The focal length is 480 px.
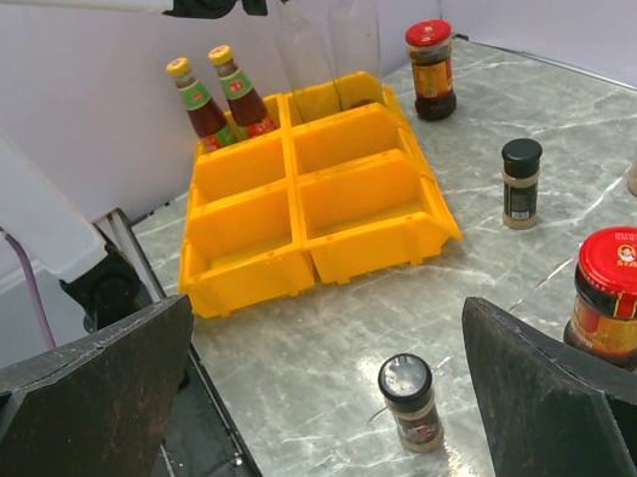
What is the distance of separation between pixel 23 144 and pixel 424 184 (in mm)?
559

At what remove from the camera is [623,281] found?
1.068 ft

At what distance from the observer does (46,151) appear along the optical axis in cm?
70.8

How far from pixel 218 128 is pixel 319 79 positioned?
0.170 m

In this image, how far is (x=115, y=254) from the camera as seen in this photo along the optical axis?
0.499 m

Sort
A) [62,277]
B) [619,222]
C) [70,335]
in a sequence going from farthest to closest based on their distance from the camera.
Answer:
1. [70,335]
2. [619,222]
3. [62,277]

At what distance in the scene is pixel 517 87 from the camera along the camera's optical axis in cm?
75.6

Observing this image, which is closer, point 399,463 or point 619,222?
point 399,463

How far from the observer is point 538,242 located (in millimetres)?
534

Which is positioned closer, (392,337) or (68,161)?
(392,337)

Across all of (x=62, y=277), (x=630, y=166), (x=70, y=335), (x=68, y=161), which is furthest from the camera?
(x=68, y=161)

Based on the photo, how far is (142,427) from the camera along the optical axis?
11.5 cm

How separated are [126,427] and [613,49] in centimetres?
83.0

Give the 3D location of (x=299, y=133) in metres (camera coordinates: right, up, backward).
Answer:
(-0.026, 0.148, -0.681)

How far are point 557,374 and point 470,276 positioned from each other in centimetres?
46.5

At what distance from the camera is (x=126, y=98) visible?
726 millimetres

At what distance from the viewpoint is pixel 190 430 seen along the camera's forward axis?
0.490m

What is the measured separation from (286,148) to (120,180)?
30.9 centimetres

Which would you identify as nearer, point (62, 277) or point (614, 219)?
point (62, 277)

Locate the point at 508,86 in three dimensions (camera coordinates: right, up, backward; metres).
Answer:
(0.310, 0.249, -0.766)

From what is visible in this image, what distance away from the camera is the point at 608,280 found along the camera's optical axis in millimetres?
330

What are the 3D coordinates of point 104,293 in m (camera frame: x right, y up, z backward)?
(-0.218, -0.057, -0.494)

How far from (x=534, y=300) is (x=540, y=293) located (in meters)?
0.012
